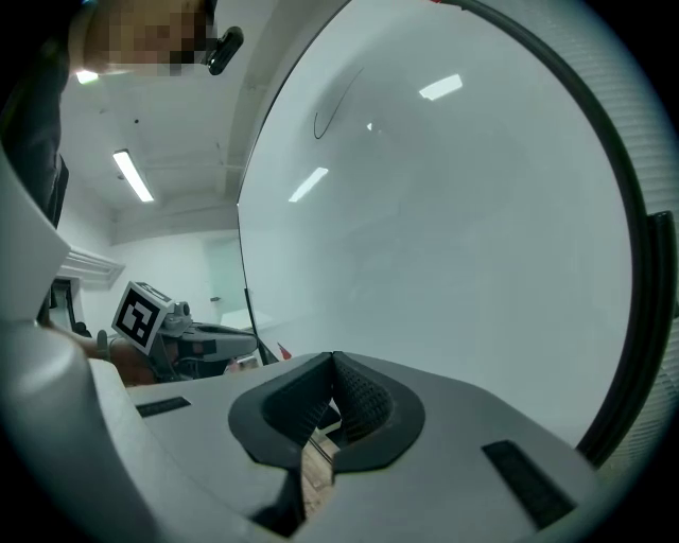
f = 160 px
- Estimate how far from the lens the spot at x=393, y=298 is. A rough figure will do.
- 16 cm.
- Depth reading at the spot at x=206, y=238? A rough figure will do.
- 271 cm.
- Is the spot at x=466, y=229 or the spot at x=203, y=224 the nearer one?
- The spot at x=466, y=229.
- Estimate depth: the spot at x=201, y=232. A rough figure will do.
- 266 cm.
